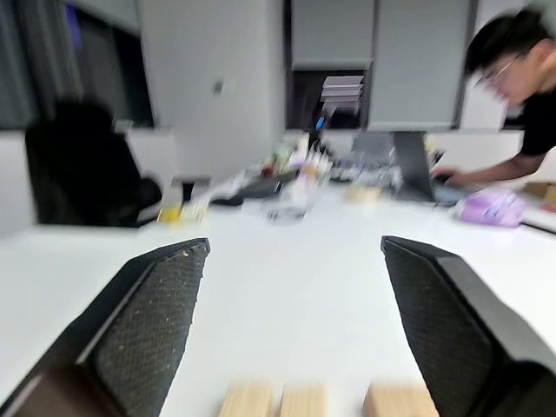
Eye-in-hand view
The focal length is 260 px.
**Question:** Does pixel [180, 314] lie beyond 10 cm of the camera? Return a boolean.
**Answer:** false

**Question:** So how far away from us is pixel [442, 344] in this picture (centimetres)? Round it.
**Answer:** approx. 6 cm

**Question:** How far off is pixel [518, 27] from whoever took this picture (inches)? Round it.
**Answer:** approx. 29 in

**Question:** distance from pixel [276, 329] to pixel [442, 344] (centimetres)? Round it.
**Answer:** approx. 26 cm

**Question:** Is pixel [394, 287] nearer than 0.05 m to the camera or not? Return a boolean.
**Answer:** false

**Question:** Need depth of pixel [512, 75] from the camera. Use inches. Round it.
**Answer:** approx. 31 in

